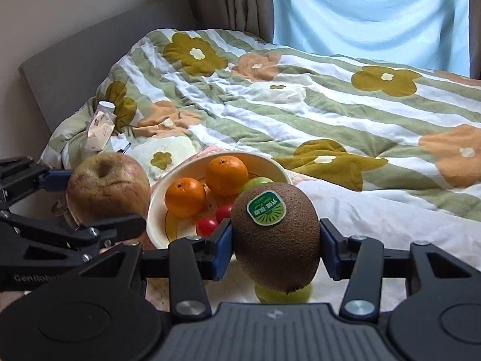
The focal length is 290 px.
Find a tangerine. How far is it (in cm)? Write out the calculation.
Location: (226, 172)
Opposite edges: (205, 175), (248, 175)
Span in pixels = 248 - 205 = 43 px
Real span ≈ 5.9 cm
Distance from the camera = focal length * real span / span in pixels = 290 * 5.9 / 43 = 39.8 cm
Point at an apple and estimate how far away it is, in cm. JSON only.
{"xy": [108, 184], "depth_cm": 18.1}
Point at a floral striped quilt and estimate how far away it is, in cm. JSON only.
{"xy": [440, 141], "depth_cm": 72.8}
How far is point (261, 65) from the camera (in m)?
1.284
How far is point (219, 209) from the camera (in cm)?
35.6
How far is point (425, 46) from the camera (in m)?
1.283
